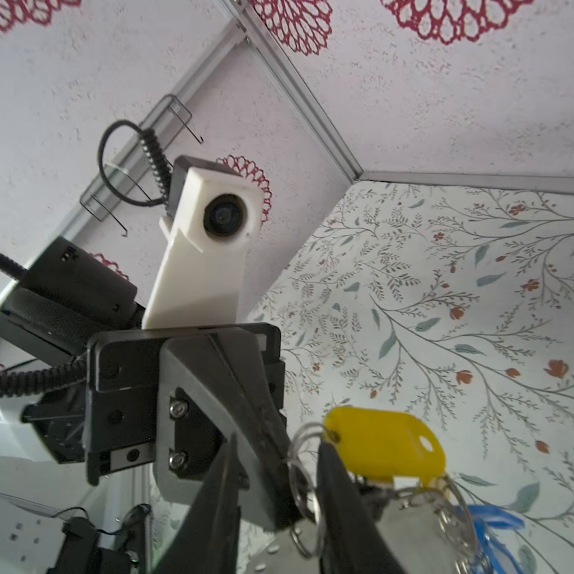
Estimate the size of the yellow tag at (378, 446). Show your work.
True size ~ 4.1 cm
Edges: (325, 440), (445, 455)
Apparent size = sqrt((445 - 325)**2 + (455 - 440)**2) = 121 px
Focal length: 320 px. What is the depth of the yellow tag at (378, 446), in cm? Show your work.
Depth = focal length * true size / apparent size = 320 * 4.1 / 121 = 10.8 cm
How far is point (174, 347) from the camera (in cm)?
13.5
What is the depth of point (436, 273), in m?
0.422
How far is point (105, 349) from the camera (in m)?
0.133
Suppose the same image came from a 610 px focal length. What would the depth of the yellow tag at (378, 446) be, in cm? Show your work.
Depth = focal length * true size / apparent size = 610 * 4.1 / 121 = 20.7 cm
